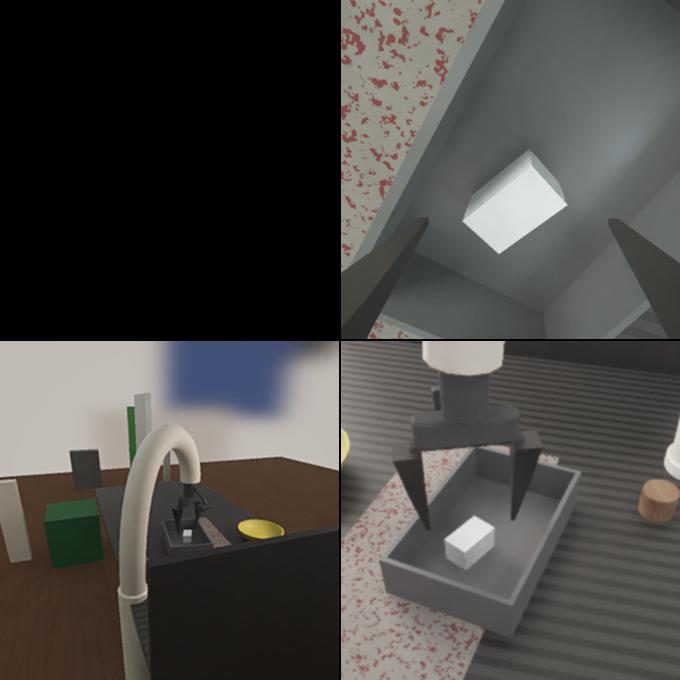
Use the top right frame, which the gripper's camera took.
<question>Could you estimate how far the block located at (514,202) is from the camera?
[A] 14.5 centimetres [B] 26.6 centimetres</question>
<answer>[A]</answer>
<question>Could you estimate how far the bin located at (608,146) is from the camera?
[A] 5.3 centimetres [B] 16.4 centimetres [C] 11.3 centimetres [D] 7.7 centimetres</question>
<answer>[B]</answer>
<question>distance from camera to the point at (400,56)?
[A] 10.0 centimetres [B] 6.7 centimetres [C] 22.6 centimetres [D] 15.1 centimetres</question>
<answer>[D]</answer>
<question>Please compare the point at (662,158) and the point at (464,17) and say which is nearer to the camera.
[A] the point at (464,17) [B] the point at (662,158)</question>
<answer>[A]</answer>
<question>Find the distance between the point at (487,214) and the camera.
[A] 23.1 centimetres [B] 14.8 centimetres</question>
<answer>[B]</answer>
<question>How far from the camera would you say the point at (415,110) is?
[A] 16.2 centimetres [B] 33.3 centimetres</question>
<answer>[A]</answer>
<question>How far from the camera would you say the point at (494,221) is?
[A] 15.0 centimetres [B] 8.2 centimetres</question>
<answer>[A]</answer>
<question>Estimate how far from the lens the point at (415,72) is.
[A] 15.4 centimetres [B] 10.6 centimetres [C] 22.3 centimetres [D] 32.2 centimetres</question>
<answer>[A]</answer>
